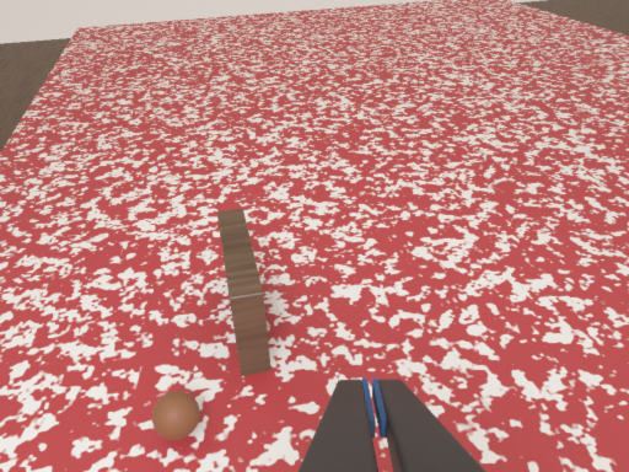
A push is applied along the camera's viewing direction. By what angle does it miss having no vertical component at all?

32°

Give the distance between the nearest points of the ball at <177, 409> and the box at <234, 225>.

4 centimeters

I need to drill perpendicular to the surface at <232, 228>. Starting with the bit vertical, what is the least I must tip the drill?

0°

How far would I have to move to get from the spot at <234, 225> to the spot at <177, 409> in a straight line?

13 centimeters

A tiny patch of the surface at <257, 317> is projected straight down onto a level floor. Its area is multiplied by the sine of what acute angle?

0°

